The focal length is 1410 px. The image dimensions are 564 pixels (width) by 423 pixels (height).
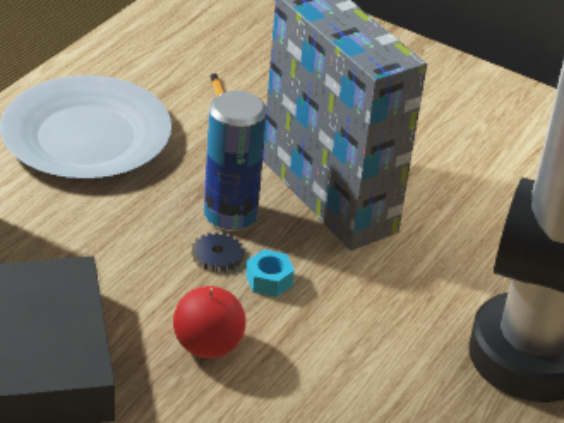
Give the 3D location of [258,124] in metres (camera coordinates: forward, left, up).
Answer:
(1.278, 0.022, 0.079)

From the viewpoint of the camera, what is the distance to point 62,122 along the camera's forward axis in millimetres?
1461

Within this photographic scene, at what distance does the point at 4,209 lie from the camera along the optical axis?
1354 mm

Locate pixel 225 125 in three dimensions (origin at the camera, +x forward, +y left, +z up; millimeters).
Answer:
(1272, 51, 78)

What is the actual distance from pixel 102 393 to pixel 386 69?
1.222ft

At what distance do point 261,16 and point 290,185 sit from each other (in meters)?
0.321

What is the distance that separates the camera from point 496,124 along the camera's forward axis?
1.522 meters

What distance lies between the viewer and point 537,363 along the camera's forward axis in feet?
3.950

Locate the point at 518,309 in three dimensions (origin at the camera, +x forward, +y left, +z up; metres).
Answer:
(1.194, -0.198, -0.082)

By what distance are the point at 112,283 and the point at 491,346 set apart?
13.58 inches

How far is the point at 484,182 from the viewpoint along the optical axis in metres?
1.444

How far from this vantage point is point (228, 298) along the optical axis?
1.205m

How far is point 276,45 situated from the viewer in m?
1.344

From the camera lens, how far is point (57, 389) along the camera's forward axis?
3.694ft

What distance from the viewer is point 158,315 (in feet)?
4.135

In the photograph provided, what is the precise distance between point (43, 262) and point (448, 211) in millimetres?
412
